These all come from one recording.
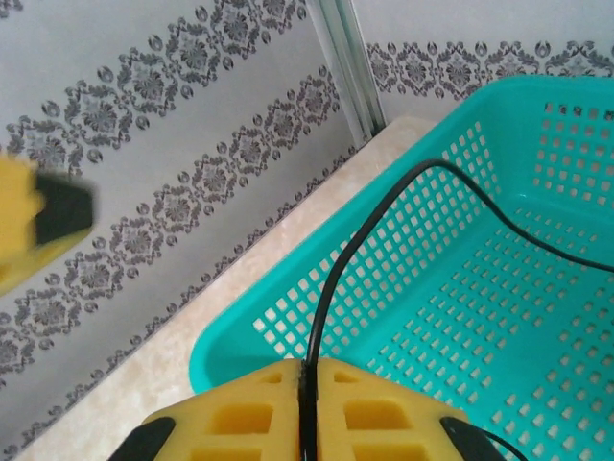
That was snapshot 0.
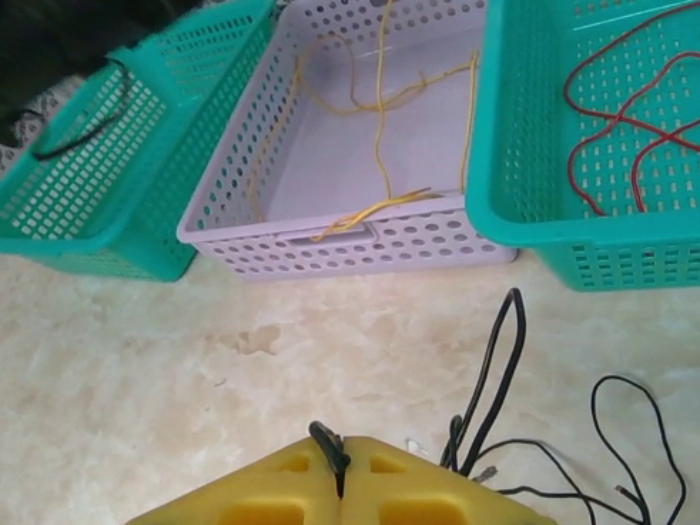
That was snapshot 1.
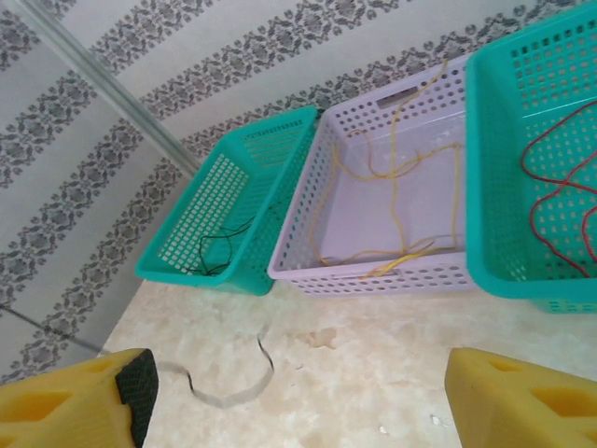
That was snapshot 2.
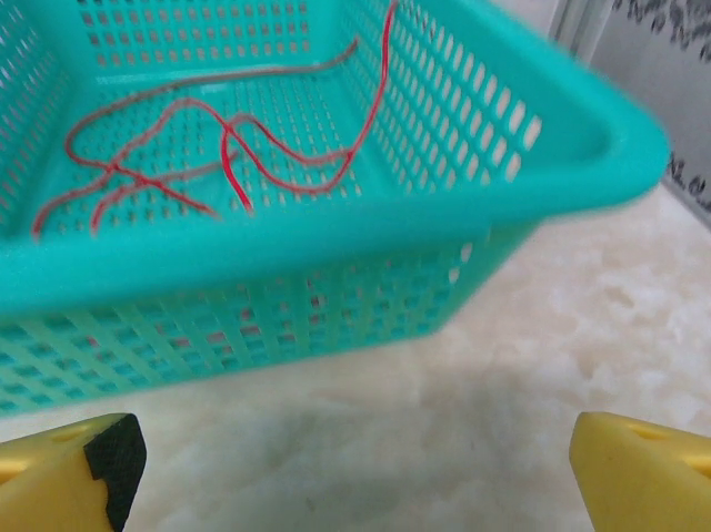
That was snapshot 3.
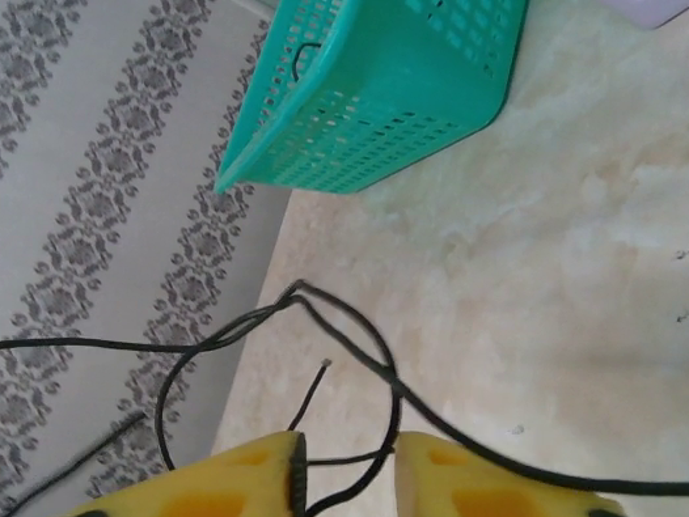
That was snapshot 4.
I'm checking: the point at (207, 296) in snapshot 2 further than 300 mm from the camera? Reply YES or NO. YES
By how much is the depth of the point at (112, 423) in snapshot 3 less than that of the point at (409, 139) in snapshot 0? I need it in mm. 412 mm
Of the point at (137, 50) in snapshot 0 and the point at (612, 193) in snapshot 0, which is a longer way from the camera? the point at (137, 50) in snapshot 0
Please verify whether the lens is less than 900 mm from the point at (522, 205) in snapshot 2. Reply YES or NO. YES
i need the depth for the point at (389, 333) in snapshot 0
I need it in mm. 312 mm
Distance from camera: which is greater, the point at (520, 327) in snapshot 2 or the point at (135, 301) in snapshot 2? the point at (135, 301) in snapshot 2
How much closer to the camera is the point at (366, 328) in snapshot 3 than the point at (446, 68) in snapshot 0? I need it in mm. 271 mm
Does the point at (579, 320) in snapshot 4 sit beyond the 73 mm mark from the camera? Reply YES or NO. YES
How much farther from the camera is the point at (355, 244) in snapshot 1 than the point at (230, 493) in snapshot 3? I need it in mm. 250 mm
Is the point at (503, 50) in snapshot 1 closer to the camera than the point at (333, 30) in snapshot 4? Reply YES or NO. NO
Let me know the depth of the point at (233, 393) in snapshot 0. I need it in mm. 73 mm
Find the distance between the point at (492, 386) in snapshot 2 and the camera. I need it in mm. 72 mm
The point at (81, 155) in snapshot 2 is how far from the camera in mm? 791 mm
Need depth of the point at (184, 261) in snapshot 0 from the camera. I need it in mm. 494 mm
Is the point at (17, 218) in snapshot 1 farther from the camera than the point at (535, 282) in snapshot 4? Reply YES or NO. YES
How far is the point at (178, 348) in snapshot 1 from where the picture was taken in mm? 478 mm
